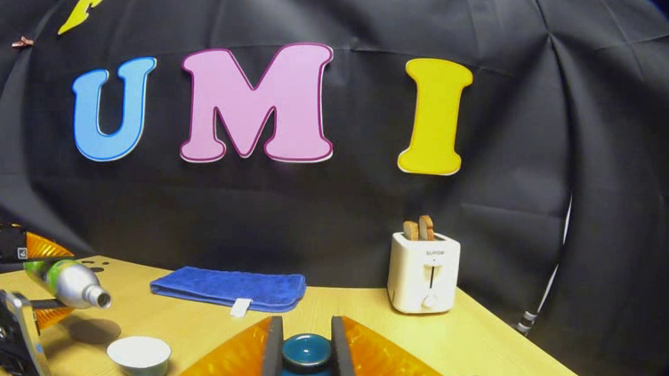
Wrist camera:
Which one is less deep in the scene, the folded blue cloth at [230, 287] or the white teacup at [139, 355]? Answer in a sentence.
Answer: Of the white teacup at [139, 355] and the folded blue cloth at [230, 287], the one nearer the lens is the white teacup.
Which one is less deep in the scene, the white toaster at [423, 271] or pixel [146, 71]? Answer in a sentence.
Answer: Of pixel [146, 71] and the white toaster at [423, 271], the one nearer the lens is the white toaster at [423, 271].
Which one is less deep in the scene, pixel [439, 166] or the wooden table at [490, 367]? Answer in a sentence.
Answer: Of the wooden table at [490, 367] and pixel [439, 166], the one nearer the lens is the wooden table at [490, 367].
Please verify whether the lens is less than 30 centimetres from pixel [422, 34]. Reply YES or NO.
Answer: NO.
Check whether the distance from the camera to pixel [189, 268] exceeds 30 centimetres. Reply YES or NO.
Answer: YES.
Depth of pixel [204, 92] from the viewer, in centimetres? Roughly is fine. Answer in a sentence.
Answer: Seen from the camera, pixel [204, 92] lies at a depth of 65 centimetres.
